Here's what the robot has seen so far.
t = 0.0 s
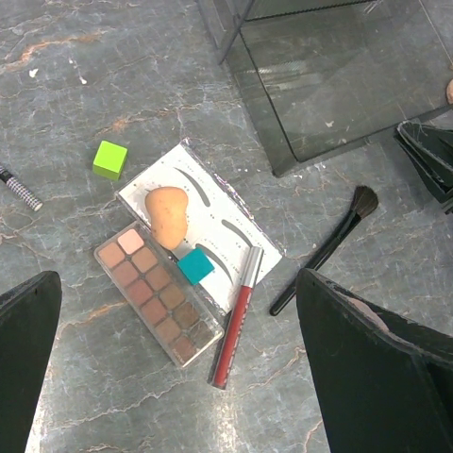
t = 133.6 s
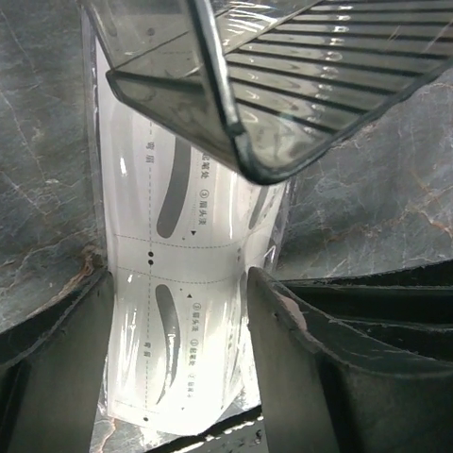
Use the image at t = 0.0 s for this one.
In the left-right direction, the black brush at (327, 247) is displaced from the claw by 15.0 centimetres right.
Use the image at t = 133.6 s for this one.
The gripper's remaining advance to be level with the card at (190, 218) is 1.3 centimetres.
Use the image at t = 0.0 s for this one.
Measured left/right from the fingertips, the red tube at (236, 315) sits 5.2 centimetres right.
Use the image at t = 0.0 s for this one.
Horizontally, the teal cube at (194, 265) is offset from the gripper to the right.
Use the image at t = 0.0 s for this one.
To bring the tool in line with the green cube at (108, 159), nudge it left.
